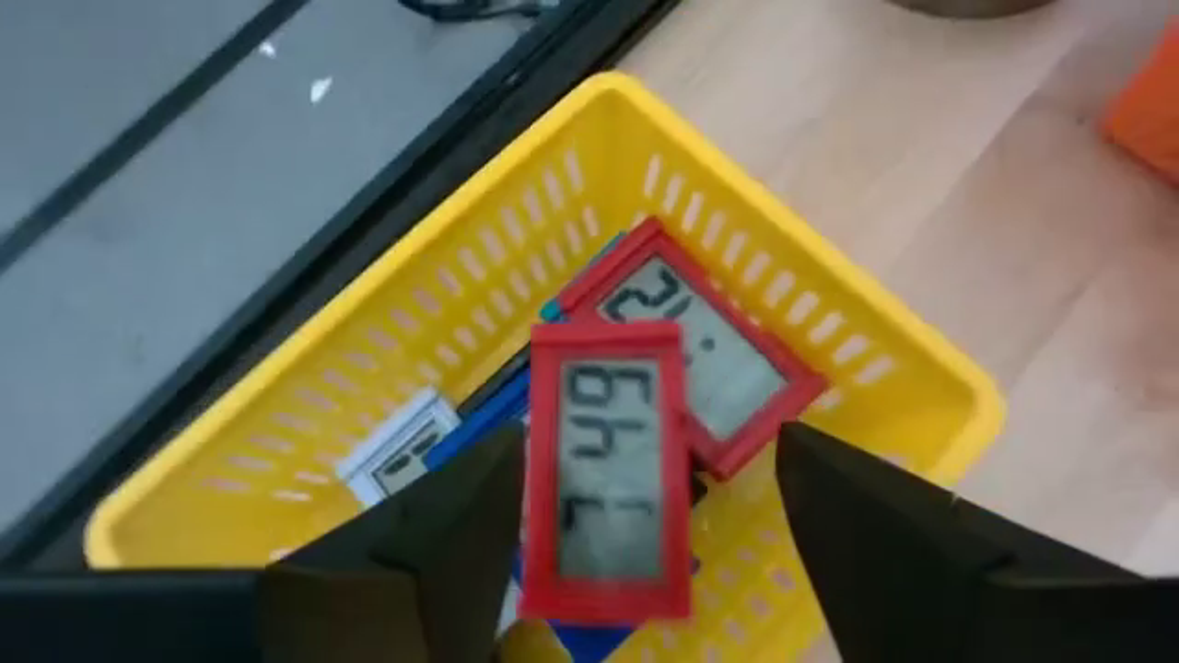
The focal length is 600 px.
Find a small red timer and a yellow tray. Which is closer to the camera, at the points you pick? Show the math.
Small red timer: at (608, 555), depth: about 10.0 cm
Yellow tray: at (595, 174), depth: about 15.7 cm
Depths: 10.0 < 15.7
Closer to the camera: small red timer
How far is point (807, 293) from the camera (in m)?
0.133
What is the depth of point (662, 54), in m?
0.205
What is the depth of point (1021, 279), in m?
0.175
